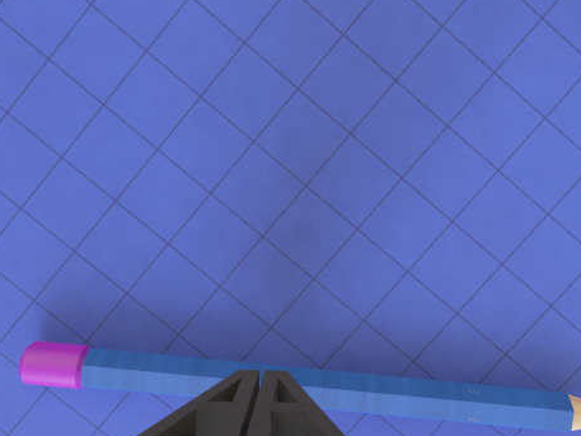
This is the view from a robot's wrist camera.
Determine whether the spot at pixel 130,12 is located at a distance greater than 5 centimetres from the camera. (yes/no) Yes
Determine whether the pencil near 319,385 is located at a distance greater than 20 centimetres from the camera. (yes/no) No
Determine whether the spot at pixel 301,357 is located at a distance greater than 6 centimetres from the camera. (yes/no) Yes
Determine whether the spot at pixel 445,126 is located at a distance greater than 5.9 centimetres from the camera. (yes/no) Yes
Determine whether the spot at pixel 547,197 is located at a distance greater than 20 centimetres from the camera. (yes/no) No
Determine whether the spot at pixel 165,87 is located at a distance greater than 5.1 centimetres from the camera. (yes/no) Yes
